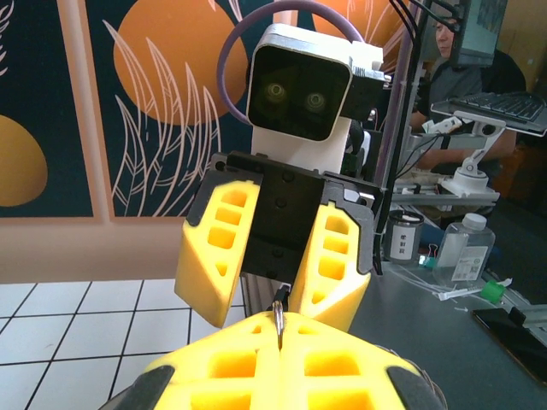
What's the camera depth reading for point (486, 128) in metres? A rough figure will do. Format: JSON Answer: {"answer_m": 0.73}
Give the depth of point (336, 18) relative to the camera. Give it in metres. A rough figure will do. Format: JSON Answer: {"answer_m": 0.18}
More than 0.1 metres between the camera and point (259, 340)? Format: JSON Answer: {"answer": false}
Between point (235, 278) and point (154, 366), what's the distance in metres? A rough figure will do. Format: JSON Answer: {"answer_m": 0.06}
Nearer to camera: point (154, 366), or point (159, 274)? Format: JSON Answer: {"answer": "point (154, 366)"}
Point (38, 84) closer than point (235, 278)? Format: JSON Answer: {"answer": false}
